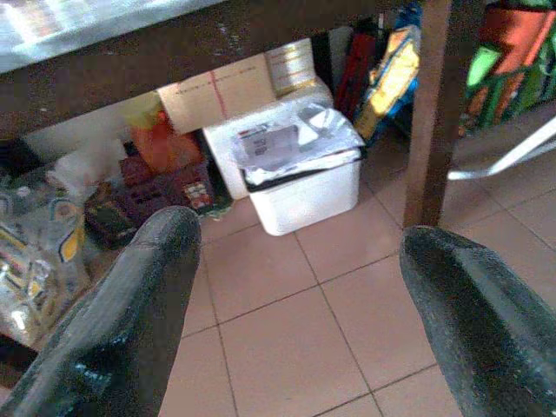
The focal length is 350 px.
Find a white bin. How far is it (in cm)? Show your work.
Pixel: (290, 206)
Endpoints: (259, 216), (358, 186)
Size in pixels = sqrt((358 - 259)**2 + (216 - 186)**2) = 103 px
Actual size ~ 29.5 cm
Depth = focal length * actual size / size in pixels = 350 * 29.5 / 103 = 100.2 cm
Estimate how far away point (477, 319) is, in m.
0.069
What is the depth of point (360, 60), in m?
1.155
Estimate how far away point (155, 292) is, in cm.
6.7
